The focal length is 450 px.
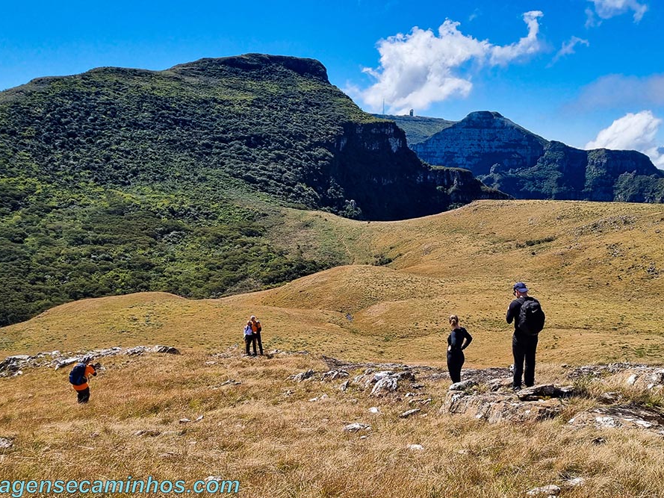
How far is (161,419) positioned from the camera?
12032 mm

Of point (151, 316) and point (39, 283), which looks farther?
point (39, 283)

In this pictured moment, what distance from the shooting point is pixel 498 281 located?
5120cm

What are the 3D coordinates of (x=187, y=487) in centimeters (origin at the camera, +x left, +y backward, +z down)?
(208, -655, 344)

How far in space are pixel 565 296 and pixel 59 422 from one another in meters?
41.8

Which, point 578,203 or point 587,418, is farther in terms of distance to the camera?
point 578,203

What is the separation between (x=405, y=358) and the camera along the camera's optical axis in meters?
28.7

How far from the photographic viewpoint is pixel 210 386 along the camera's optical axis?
16437 millimetres

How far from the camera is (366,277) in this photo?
53.0 m

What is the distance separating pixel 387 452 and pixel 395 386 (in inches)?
218

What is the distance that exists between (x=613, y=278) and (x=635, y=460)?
1789 inches

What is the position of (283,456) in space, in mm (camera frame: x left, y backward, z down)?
(819, -7655, 3514)

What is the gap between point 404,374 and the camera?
14460 mm

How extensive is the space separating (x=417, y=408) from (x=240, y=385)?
736cm

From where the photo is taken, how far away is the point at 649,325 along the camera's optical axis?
3039 centimetres

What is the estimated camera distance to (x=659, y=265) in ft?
143

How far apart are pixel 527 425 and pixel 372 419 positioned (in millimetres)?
3499

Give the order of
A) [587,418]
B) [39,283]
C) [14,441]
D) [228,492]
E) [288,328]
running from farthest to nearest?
1. [39,283]
2. [288,328]
3. [14,441]
4. [587,418]
5. [228,492]

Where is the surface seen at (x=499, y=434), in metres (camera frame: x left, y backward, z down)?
(-2.90, -7.78, 3.21)

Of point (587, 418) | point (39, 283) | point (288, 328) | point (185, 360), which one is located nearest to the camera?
point (587, 418)

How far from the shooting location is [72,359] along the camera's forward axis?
79.3 ft

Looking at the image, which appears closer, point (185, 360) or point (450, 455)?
point (450, 455)

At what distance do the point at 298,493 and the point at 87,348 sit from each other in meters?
33.2
